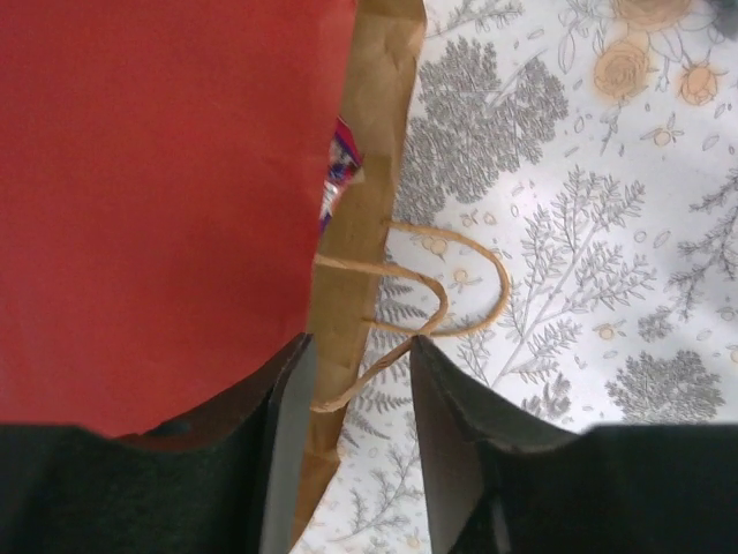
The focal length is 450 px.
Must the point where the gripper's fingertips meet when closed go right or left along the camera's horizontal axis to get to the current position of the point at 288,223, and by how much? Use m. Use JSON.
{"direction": "left", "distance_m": 0.031}

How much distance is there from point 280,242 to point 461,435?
0.458 feet

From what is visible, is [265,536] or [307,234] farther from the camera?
[307,234]

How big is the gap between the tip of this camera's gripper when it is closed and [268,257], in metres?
0.067

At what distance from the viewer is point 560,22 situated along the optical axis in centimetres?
24.8

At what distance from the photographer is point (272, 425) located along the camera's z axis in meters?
0.083

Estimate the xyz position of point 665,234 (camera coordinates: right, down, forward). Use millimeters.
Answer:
(171, -28, 257)

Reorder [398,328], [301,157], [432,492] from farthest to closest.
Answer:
1. [398,328]
2. [301,157]
3. [432,492]

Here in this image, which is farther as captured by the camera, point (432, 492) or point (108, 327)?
point (108, 327)

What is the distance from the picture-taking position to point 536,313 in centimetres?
28.9

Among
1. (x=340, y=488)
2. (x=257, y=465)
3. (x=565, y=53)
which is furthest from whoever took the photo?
(x=340, y=488)

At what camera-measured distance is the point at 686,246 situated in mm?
255

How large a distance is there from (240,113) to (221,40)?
2.8cm

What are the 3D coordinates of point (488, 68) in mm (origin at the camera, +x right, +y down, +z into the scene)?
(69, -128, 264)

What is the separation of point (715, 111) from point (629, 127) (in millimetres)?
41

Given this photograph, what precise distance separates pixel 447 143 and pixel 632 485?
27.1 cm

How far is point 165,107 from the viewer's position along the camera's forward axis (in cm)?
18.8

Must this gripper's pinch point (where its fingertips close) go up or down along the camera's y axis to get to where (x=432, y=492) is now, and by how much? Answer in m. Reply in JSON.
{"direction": "down", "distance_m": 0.029}

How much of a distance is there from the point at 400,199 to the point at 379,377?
0.131 metres

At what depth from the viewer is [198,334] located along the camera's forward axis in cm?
21.1

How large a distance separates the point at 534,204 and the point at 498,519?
24.5 centimetres

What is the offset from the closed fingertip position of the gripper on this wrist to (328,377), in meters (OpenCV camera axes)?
(-0.029, 0.052, 0.189)

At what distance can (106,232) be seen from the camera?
210mm

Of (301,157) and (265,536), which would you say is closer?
(265,536)

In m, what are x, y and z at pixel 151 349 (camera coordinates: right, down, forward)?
(-0.109, 0.032, 0.220)

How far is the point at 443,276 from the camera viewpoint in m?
0.301

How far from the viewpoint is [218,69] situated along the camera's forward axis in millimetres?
179
